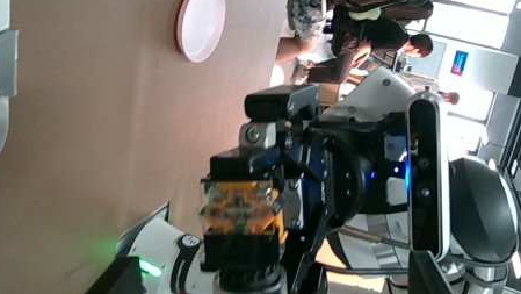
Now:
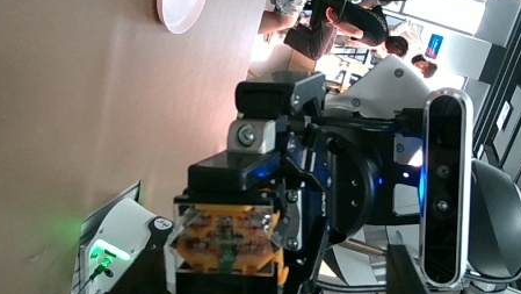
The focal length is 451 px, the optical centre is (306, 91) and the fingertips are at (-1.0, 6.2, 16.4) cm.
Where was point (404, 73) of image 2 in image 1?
[391, 82]
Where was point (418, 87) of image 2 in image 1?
[403, 94]
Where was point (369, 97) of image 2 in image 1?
[362, 104]
